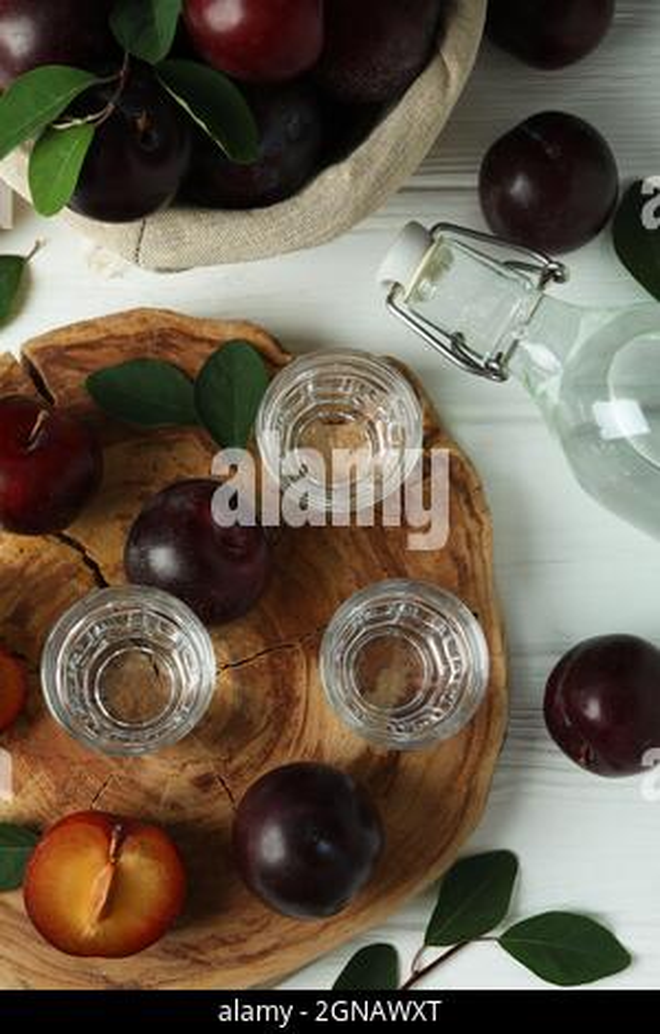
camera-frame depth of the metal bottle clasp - 69.5 cm
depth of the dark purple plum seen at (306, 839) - 68.8 cm
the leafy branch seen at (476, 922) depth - 73.4 cm
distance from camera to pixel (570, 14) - 72.6 cm
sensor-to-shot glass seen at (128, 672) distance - 73.4 cm
